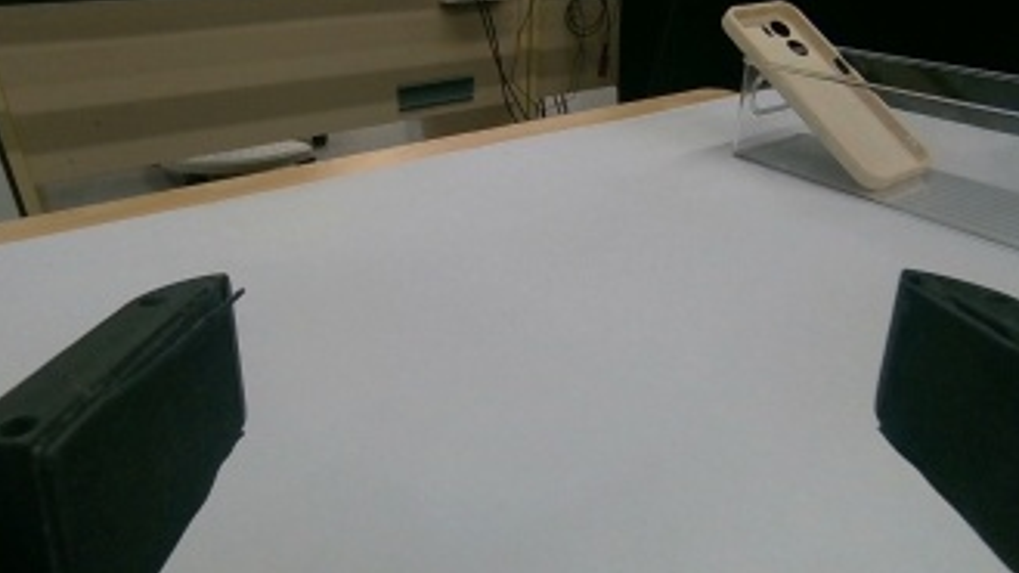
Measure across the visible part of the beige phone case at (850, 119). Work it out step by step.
True size ≈ 17.5 cm
Endpoints: (743, 5), (909, 181)
Size in the image = √((909 - 743)² + (181 - 5)²) = 242 px
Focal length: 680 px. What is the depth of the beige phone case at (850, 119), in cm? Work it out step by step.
Depth = focal length × true size / size in the image = 680 × 17.5 / 242 = 49.2 cm
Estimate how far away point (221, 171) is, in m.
1.867
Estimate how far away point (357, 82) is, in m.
1.550
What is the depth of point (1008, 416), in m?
0.072
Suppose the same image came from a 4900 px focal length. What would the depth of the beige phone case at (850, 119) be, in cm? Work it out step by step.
Depth = focal length × true size / size in the image = 4900 × 17.5 / 242 = 354.3 cm
